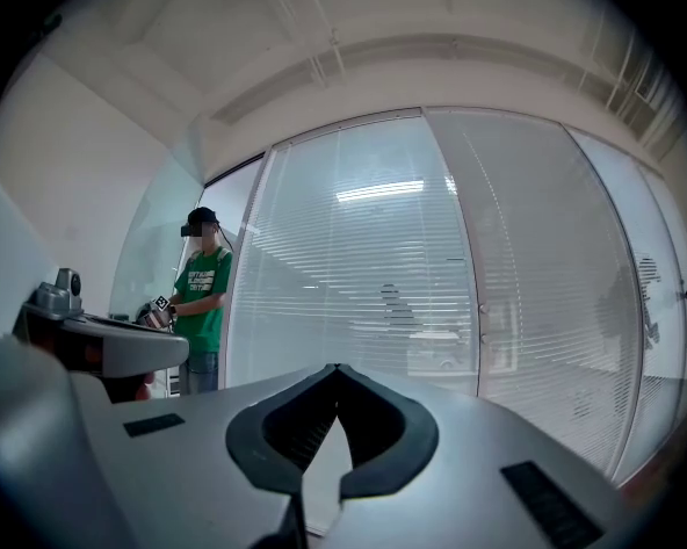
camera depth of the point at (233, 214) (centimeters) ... 96.8
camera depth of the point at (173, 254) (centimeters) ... 110.1
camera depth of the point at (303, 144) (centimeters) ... 95.0
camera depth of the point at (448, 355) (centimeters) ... 46.8
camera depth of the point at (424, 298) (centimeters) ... 53.9
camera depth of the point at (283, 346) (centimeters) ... 63.5
